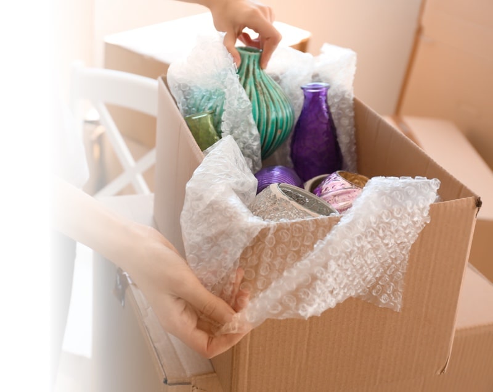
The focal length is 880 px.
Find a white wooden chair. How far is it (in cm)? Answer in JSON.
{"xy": [121, 97], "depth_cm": 177.2}
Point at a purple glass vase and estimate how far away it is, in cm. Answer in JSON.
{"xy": [315, 135], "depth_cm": 133.0}
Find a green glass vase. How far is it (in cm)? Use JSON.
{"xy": [265, 102], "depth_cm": 127.9}
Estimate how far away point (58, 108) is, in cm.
137.3
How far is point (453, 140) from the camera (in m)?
1.990
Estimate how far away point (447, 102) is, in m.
2.214
